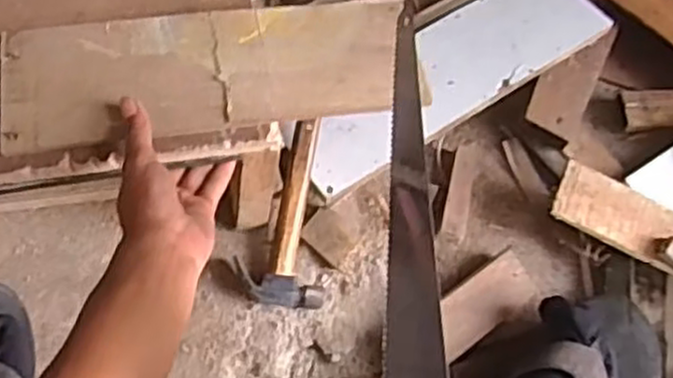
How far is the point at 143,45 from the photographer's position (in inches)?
23.35

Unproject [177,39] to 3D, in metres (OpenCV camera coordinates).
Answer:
(-0.134, -0.125, 0.598)

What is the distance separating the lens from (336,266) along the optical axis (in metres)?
0.79

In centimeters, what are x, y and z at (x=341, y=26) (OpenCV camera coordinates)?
(0.3, -14.2, 63.4)

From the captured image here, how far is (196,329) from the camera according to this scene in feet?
2.45

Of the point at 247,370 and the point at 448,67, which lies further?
the point at 448,67

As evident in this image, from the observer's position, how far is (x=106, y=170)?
56.7cm

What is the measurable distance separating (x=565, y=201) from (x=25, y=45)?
55.1 cm

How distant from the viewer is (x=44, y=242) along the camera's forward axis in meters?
0.75

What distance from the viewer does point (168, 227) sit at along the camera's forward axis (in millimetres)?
505

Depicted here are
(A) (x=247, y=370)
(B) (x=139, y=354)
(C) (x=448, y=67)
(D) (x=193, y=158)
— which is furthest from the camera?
(C) (x=448, y=67)

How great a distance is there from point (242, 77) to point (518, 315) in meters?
0.38

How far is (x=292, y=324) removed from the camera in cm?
76.7

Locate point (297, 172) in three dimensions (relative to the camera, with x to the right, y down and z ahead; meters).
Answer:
(-0.043, -0.019, 0.779)

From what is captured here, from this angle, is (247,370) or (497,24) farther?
(497,24)

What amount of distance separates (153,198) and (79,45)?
0.17 metres

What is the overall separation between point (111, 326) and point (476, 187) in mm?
503

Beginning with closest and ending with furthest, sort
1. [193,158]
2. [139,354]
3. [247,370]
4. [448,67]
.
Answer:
[139,354], [193,158], [247,370], [448,67]

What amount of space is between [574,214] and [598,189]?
0.04m

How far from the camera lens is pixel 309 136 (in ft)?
2.60

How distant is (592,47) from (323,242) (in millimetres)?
391

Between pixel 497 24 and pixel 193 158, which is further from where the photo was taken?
pixel 497 24

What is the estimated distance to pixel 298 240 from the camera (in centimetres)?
77.3
